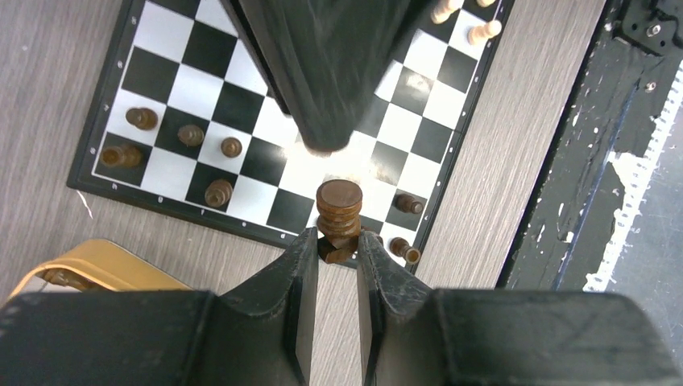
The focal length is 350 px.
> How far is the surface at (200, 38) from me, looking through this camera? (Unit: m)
0.250 m.
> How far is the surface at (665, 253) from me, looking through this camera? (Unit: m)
0.399 m.
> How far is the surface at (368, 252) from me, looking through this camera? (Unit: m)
0.112 m.
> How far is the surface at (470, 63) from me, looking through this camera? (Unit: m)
0.299 m.
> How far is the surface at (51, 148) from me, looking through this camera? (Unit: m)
0.251 m.
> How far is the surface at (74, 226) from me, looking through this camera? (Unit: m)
0.261 m.
